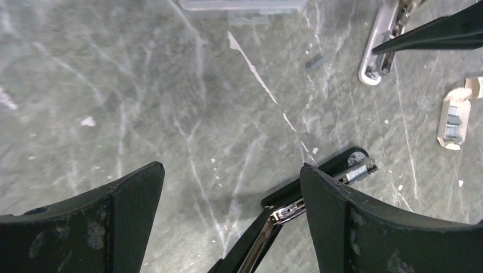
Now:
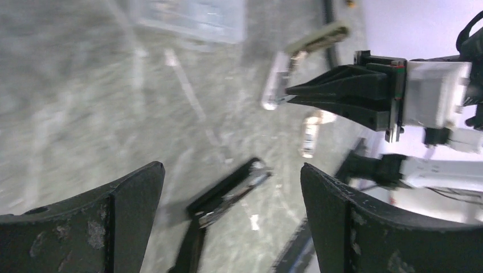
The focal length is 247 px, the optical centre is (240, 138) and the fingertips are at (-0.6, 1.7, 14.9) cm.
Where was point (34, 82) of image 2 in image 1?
[116, 81]
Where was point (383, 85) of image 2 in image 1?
out of view
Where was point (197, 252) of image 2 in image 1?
[263, 249]
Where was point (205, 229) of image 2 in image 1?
[282, 225]
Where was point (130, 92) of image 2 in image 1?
[192, 80]
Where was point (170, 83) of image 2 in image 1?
[233, 67]
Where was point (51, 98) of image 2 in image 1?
[129, 92]
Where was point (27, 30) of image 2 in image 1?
[109, 42]
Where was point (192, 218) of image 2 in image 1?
[265, 211]
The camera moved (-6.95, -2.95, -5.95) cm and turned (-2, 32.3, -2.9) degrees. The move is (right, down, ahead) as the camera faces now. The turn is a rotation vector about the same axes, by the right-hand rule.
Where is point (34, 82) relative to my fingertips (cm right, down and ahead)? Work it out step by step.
Match in image 1: (116, 81)
Lens distortion: small
With the camera's turn undone = (116, 81) rotated by (2, -32.3, 2.9) degrees = (-168, 10)
Disparity in x = -168 - 34 = -202 px
Pixels from centre = -168 - 240 = -408 px
Depth = (focal length × move right - pixels from centre × move ahead) / disparity = (247 × (-6.95) - (-408) × (-5.95)) / (-202) = (-1716.65 - 2427.6) / (-202) = -4144.25 / (-202) = 20.5 cm
Right of the camera ≈ -17.4 cm
Down from the camera ≈ -4.7 cm
From the fingertips = (right, down, depth) - fingertips = (-17.4, -4.7, 20.5) - (-0.6, 1.7, 14.9) = (-16.8, -6.4, 5.6) cm
Would the fingertips close on that exact spot? no
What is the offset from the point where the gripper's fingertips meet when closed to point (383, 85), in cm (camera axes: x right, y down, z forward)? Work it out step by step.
Match in image 1: out of view, so can't triangulate
Estimated depth ≈ 22.3 cm
Right of the camera = (x - centre x) × depth / focal length = (383 - 240) × 22.3 / 247 = 12.9 cm
Down from the camera = (y - centre y) × depth / focal length = (85 - 138) × 22.3 / 247 = -4.8 cm
From the fingertips = (right, down, depth) - fingertips = (12.9, -4.8, 22.3) - (-0.6, 1.7, 14.9) = (13.5, -6.5, 7.4) cm
Would the fingertips close on that exact spot? no
